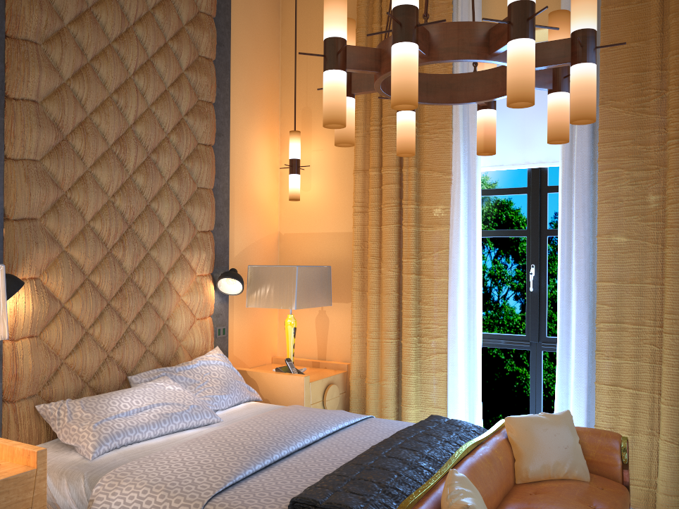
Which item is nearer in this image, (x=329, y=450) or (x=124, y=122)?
(x=329, y=450)

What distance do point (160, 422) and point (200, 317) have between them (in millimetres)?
1084

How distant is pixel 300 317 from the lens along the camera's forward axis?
197 inches

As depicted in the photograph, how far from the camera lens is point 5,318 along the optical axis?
244 centimetres

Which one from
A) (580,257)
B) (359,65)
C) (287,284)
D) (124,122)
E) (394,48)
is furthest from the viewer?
(287,284)

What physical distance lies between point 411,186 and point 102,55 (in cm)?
211

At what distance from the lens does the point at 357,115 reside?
4.56 meters

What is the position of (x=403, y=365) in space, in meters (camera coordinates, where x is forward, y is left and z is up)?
(4.34, -0.44, -0.78)

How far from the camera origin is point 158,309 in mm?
3843

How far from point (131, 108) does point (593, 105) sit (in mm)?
2567

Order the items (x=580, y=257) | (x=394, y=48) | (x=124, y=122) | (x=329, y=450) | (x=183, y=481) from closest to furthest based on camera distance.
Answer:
(x=394, y=48), (x=183, y=481), (x=329, y=450), (x=124, y=122), (x=580, y=257)

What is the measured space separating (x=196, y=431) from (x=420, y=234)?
2.01m

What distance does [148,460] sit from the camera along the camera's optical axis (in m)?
2.74

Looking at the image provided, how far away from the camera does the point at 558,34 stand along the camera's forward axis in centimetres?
255

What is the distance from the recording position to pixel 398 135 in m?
2.89

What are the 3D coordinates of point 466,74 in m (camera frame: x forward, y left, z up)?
(2.72, -0.55, 0.78)

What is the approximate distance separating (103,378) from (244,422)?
33.9 inches

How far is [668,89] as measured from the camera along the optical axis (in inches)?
144

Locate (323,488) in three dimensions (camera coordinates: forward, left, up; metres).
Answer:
(2.33, 0.06, -0.88)

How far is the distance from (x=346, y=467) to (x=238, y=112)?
2.96m

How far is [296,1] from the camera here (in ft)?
15.9

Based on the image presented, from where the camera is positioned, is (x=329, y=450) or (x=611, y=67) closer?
(x=329, y=450)
